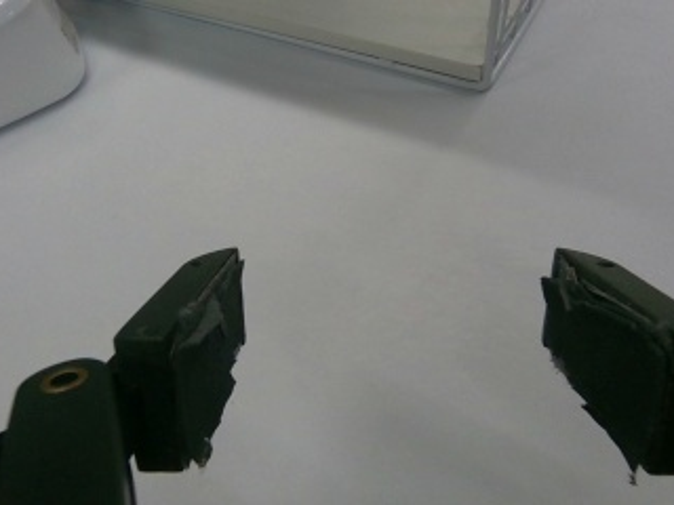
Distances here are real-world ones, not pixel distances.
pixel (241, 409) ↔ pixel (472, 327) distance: 0.096 m.
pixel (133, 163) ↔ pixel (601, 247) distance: 0.239 m.
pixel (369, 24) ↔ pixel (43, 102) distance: 0.205 m.
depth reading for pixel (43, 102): 0.288 m.
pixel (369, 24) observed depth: 0.265 m.
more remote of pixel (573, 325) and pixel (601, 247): Pixel (601, 247).
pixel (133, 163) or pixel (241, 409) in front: Pixel (241, 409).
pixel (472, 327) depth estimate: 0.178 m.
